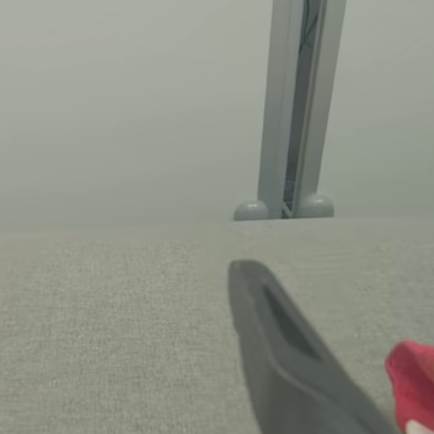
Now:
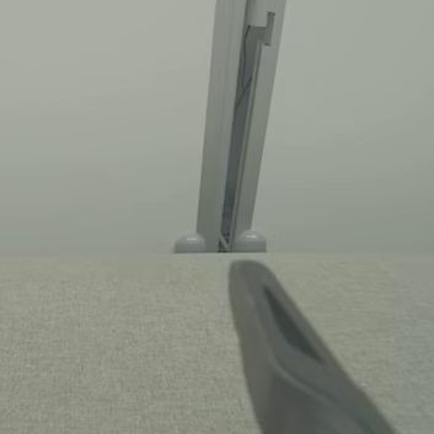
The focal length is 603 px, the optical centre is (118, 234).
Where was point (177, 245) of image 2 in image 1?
[237, 212]
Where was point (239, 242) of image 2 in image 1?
[303, 208]
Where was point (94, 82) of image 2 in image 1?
[145, 42]
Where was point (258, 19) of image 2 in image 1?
out of view
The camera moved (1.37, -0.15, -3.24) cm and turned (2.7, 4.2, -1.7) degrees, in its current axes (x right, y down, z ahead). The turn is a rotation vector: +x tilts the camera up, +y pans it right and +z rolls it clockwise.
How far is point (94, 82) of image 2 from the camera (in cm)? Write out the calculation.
In image 1: (145, 42)
Lens distortion: small
Corrected for the turn = (145, 42) rotated by (-2.7, -4.2, 1.7) degrees = (106, 73)
Shift in x = 106 - 94 = 12 px
Pixels from centre = 106 - 118 = -12 px
Depth = (focal length * move right - pixels from centre * move ahead) / shift = (603 * 1.37 - (-12) * (-3.24)) / 12 = (826.11 - 38.88) / 12 = 787.23 / 12 = 65.6 cm
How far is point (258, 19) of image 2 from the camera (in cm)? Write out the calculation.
In image 1: out of view, so can't triangulate
Depth: about 65.3 cm
